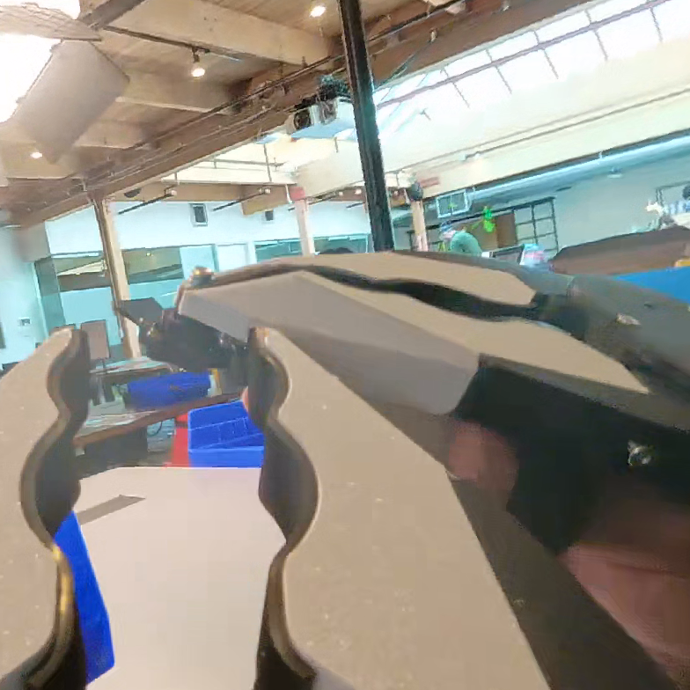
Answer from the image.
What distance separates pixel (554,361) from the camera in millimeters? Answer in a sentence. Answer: The range from the camera to pixel (554,361) is 169 mm.
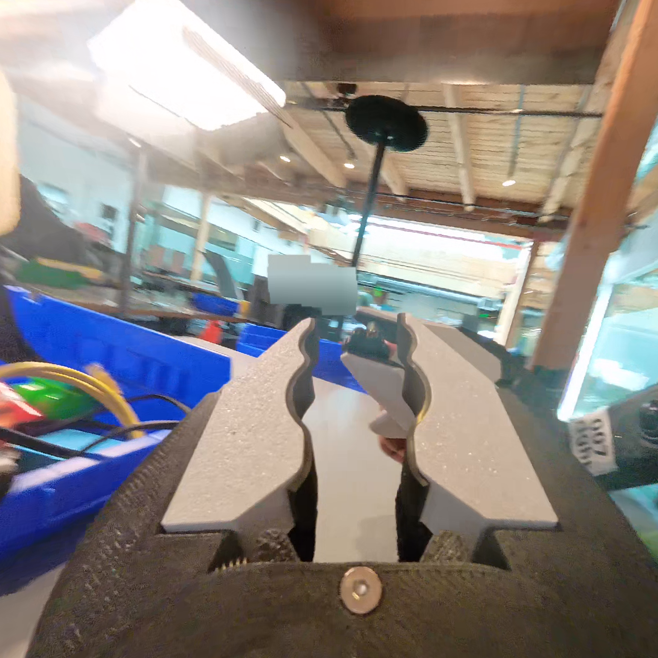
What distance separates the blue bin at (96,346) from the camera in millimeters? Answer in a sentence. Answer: The range from the camera to the blue bin at (96,346) is 366 mm.
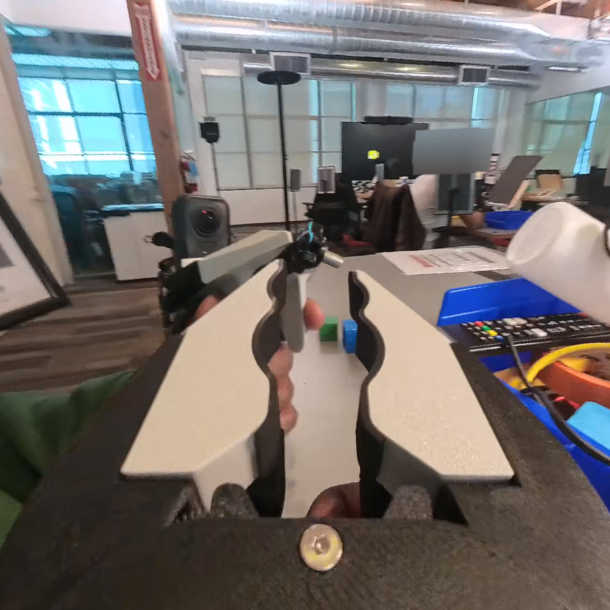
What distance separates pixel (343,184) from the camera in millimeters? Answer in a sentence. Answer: The range from the camera to pixel (343,184) is 4052 mm.
